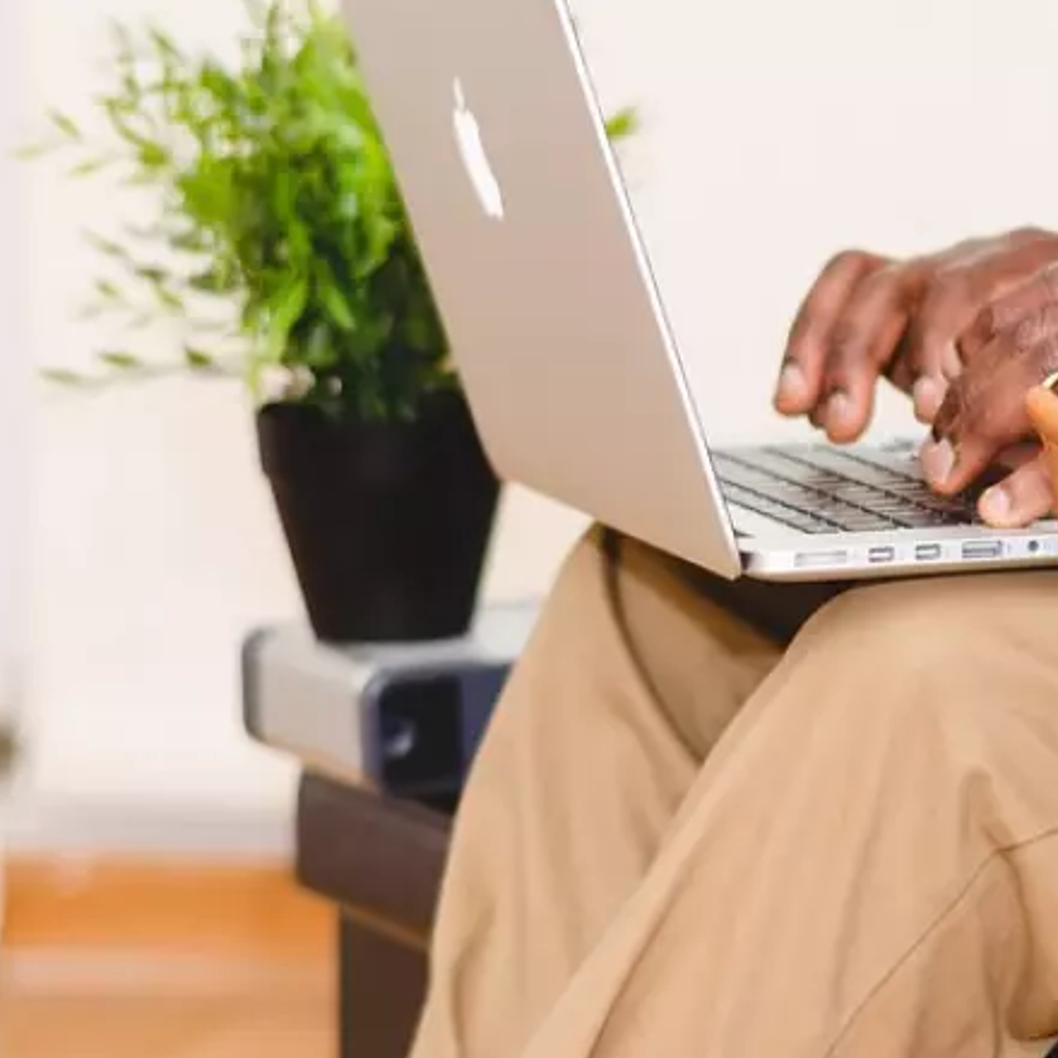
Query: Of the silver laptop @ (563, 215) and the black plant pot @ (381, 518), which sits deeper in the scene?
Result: black plant pot
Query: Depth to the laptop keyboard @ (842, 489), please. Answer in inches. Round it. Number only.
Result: 58
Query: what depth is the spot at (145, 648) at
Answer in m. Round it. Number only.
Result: 2.45
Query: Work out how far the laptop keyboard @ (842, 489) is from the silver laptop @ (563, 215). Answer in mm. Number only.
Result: 140
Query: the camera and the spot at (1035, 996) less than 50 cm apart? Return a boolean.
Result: False
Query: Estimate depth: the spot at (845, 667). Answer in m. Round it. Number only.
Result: 1.30
